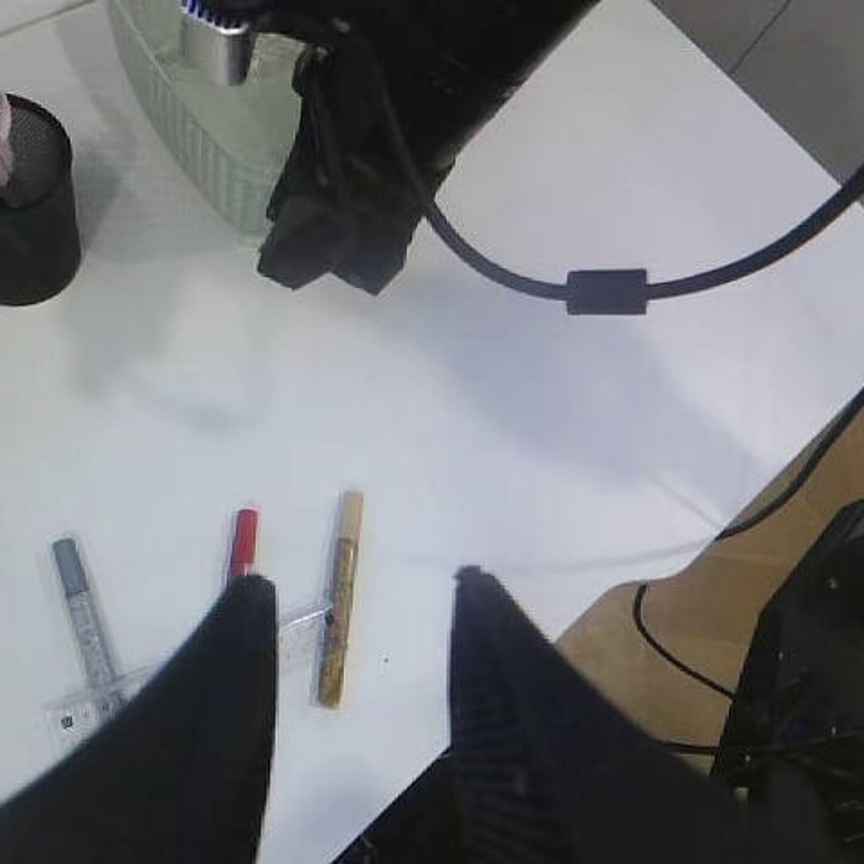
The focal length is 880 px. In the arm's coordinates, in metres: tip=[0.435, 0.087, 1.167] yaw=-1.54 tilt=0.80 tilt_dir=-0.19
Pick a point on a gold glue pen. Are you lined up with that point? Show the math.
Gold glue pen: pixel (344, 596)
Where the gripper would land if lowered straight down: (192, 749)
Error right in the image ≈ 0.083 m
Error up in the image ≈ 0.084 m
Image right, in the arm's axes = (cos(yaw), sin(yaw)) = (cos(-1.54), sin(-1.54)) = (0.031, -1.000)
Image up, in the arm's axes = (-sin(yaw), cos(yaw)) = (1.000, 0.031)
Move = error right * image right + error up * image up = 0.083 * (0.031, -1.000) + 0.084 * (1.000, 0.031) = (0.087, -0.080) m
New position = tip + move = (0.435, 0.087) + (0.087, -0.080) = (0.522, 0.007) m
Distance to move = sqrt(0.087^2 + (-0.080)^2) = 0.118 m
Lined up (within 0.02 m)? 0.118 >= 0.02, so no
